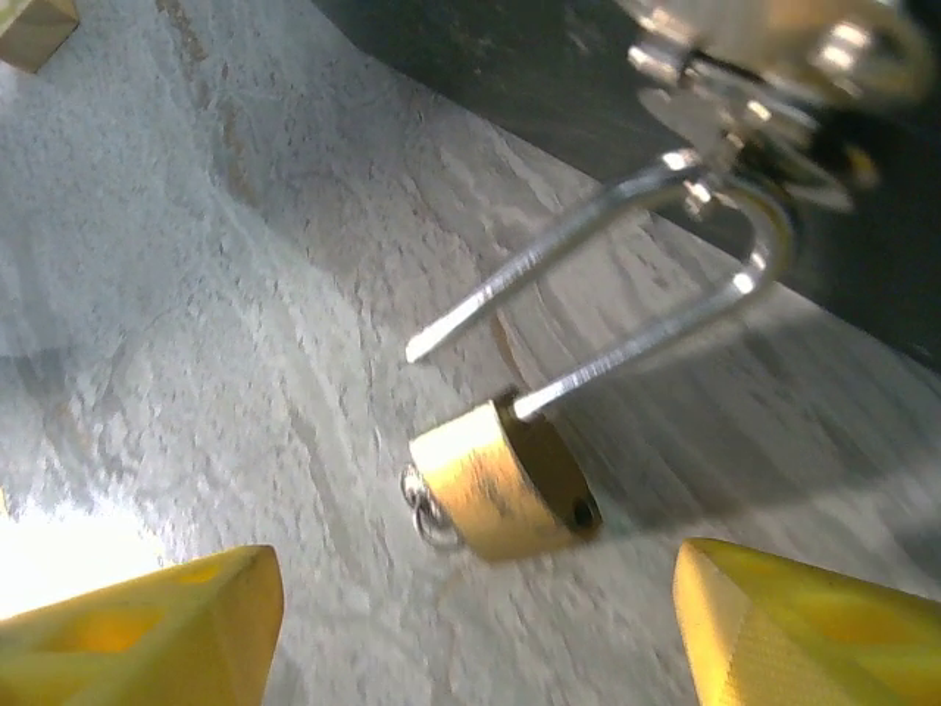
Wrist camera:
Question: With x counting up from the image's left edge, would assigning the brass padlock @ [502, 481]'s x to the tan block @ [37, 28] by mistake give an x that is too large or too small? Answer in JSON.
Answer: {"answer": "too large"}

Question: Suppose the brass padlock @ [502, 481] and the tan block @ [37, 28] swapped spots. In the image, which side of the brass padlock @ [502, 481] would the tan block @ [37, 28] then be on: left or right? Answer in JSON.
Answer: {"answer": "right"}

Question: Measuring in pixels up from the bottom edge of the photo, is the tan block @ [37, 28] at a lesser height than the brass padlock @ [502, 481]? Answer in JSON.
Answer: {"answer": "no"}

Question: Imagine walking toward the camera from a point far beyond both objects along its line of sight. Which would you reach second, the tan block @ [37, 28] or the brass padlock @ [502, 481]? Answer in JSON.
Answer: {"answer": "the brass padlock"}

